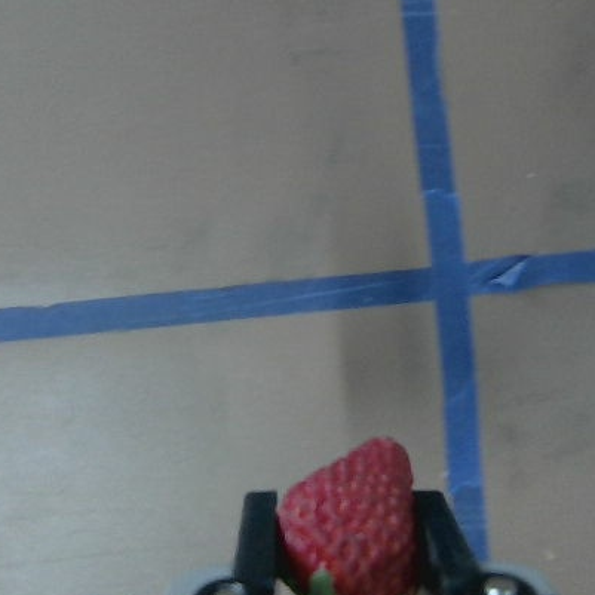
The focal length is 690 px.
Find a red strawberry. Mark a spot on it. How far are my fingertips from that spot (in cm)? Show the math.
Where the fingertips would meet: at (343, 535), depth ≈ 16.0 cm
Red strawberry: at (346, 518), depth ≈ 13.7 cm
Ahead = object depth - fingertip depth = 13.7 - 16.0 = -2.3 cm
Right of the fingertips ≈ -0.1 cm
Down from the fingertips ≈ -1.2 cm
Straight-line distance = √(ahead² + right² + down²) = √((-2.3)² + (-0.1)² + (-1.2)²) = 2.6 cm
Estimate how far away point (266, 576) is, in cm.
12.1
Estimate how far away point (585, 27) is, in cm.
19.5
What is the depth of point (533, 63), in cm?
19.6
